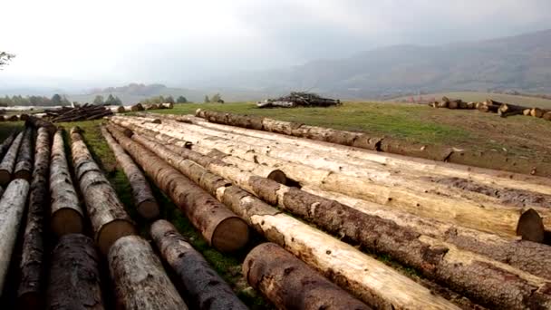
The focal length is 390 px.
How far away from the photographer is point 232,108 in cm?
3081

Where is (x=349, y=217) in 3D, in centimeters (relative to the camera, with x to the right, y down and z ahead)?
(111, 93, 591)

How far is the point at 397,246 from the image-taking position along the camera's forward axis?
5.17m

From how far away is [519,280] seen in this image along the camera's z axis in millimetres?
3992

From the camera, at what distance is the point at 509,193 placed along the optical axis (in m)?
6.76

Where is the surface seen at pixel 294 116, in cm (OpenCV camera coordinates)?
(106, -219, 2245)

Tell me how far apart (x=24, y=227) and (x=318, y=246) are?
16.1ft

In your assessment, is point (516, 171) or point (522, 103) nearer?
point (516, 171)

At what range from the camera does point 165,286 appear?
429 cm

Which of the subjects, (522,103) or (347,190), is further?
(522,103)

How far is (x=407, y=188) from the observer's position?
691 cm

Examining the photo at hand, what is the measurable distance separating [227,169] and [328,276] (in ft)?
16.1

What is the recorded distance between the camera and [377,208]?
6645 millimetres

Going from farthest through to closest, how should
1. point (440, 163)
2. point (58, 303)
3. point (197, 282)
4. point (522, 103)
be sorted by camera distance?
point (522, 103), point (440, 163), point (197, 282), point (58, 303)

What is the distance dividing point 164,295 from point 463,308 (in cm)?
321

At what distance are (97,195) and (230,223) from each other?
276cm

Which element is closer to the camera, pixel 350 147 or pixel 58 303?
pixel 58 303

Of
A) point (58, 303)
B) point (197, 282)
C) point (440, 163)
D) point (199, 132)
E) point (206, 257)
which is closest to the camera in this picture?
point (58, 303)

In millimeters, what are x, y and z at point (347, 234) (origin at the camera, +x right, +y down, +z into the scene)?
(1063, 1170, 5816)

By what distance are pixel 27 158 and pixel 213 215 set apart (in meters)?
8.22

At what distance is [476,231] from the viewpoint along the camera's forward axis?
5355mm

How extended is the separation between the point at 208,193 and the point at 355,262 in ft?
13.4

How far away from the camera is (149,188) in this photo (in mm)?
8570
